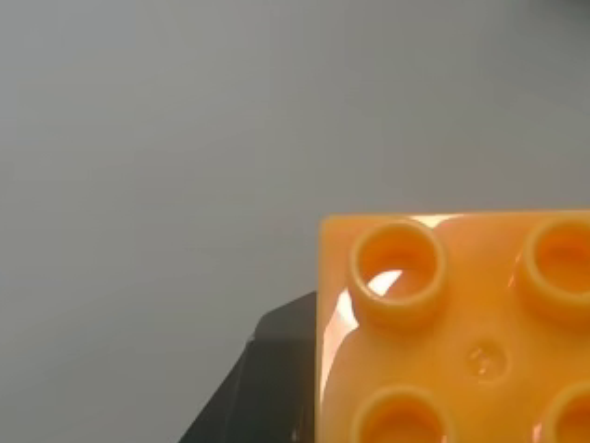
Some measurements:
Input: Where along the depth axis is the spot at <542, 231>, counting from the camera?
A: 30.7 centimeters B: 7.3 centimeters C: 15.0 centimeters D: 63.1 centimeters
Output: B
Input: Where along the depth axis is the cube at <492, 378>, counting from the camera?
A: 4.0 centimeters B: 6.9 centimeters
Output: B
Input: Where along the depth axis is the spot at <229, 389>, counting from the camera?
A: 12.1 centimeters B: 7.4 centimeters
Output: B
